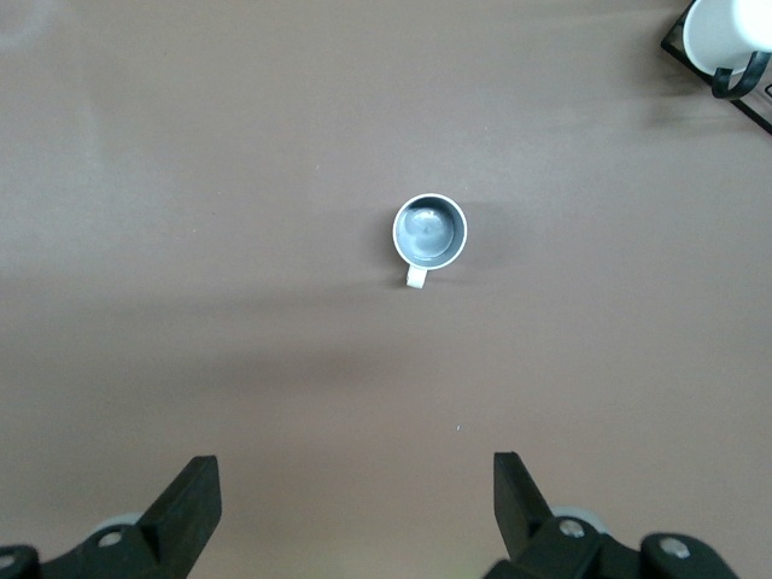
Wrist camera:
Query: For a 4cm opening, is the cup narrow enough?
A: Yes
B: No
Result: B
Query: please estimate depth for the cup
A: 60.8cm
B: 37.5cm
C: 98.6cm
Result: A
